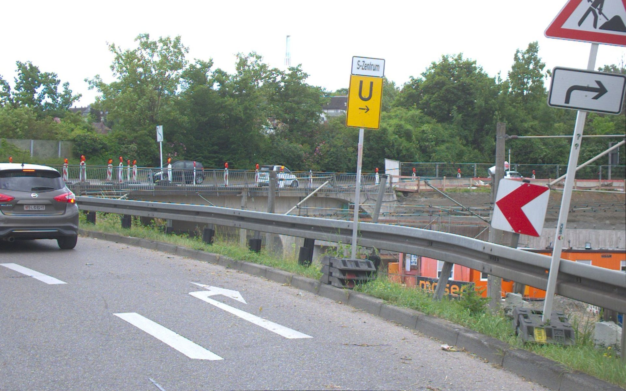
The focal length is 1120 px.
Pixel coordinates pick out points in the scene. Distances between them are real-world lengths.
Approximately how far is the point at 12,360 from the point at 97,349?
810 mm

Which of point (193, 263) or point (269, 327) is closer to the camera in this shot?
point (269, 327)

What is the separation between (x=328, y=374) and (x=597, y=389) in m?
2.08

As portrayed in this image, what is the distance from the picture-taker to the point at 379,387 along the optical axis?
25.9 ft

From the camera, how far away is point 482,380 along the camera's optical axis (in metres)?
8.13

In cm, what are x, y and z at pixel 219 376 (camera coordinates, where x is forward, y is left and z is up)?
(820, 67, -135)

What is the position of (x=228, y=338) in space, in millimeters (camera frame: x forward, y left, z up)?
(10061, 747, -1315)

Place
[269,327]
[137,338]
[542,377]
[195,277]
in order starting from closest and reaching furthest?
[542,377] → [137,338] → [269,327] → [195,277]

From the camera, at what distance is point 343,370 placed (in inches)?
332

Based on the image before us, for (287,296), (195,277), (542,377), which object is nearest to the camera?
(542,377)

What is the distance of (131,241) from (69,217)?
2860 millimetres

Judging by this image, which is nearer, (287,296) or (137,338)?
(137,338)

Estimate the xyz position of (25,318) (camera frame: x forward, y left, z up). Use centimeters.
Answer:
(1128, 288, -128)

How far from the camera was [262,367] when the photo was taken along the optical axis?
8.61 meters

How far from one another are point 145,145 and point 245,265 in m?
62.8

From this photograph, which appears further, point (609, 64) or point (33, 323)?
point (33, 323)

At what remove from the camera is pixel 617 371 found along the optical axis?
25.9 ft

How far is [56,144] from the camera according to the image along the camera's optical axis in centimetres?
7541

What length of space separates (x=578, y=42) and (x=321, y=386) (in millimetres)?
3343

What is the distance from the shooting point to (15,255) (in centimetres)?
1874

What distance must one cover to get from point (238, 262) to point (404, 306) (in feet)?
17.9

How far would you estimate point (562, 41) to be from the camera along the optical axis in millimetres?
8716

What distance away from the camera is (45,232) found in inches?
729
